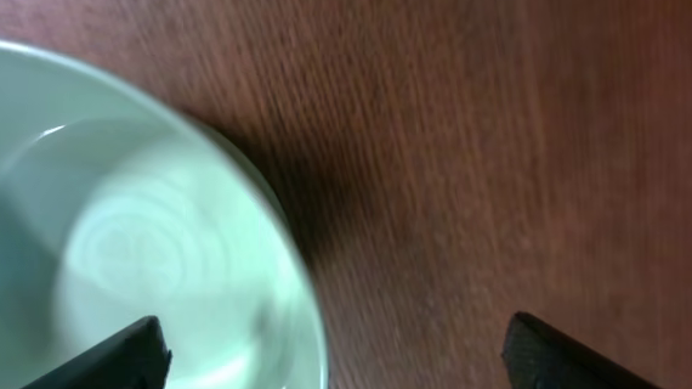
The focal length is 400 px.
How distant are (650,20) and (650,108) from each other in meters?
0.02

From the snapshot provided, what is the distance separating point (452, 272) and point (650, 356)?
74 millimetres

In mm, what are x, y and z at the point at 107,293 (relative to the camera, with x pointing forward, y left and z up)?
(123, 76, -32)

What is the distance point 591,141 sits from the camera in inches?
4.40

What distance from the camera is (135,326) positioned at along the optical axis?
0.08 meters

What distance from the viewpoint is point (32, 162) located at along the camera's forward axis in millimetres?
107

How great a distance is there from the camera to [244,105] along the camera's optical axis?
0.357 ft

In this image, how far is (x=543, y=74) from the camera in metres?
0.11

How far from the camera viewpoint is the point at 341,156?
0.11m

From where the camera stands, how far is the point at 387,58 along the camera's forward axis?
0.11 m

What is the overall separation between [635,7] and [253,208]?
11.5 centimetres

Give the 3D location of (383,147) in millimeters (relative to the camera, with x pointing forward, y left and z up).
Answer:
(112, -10, 13)

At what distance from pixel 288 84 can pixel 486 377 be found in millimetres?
113

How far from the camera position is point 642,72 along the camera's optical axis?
4.22 inches

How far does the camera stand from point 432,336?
128 millimetres

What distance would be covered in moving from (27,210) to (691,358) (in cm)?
21.4

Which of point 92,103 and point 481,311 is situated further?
point 481,311

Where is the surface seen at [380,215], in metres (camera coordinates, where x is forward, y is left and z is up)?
(0.117, -0.010, -0.006)

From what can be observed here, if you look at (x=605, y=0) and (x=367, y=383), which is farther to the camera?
(x=367, y=383)

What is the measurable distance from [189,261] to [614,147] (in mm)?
129
